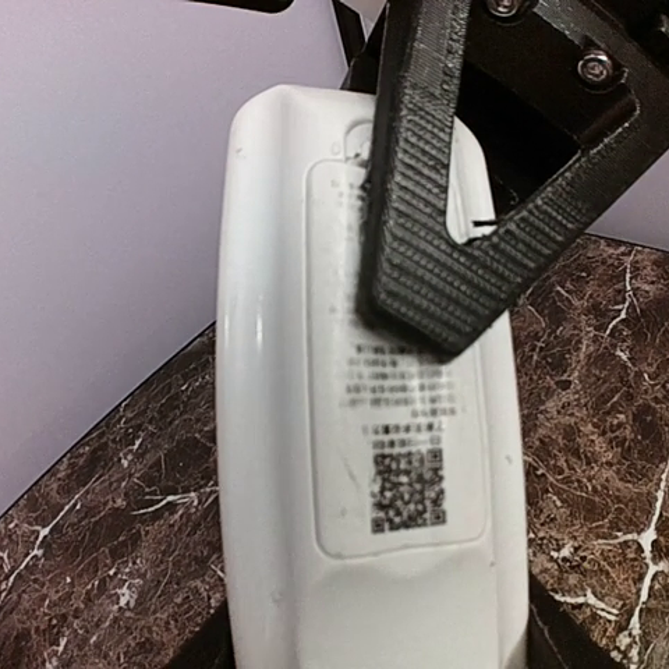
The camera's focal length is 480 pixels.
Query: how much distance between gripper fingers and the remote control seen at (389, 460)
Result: ~1.9 inches
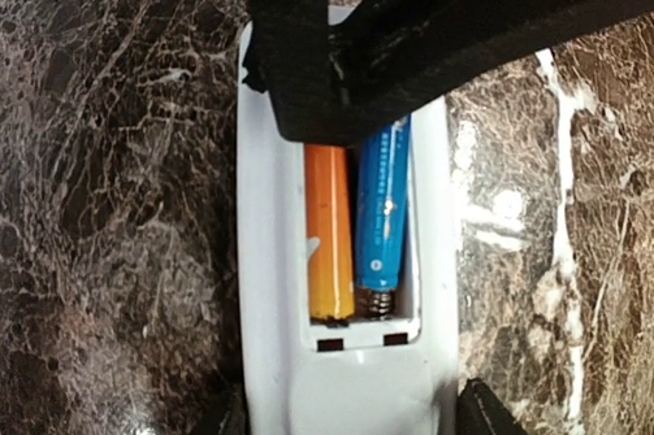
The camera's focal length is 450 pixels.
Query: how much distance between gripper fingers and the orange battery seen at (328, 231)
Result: ~1.6 inches
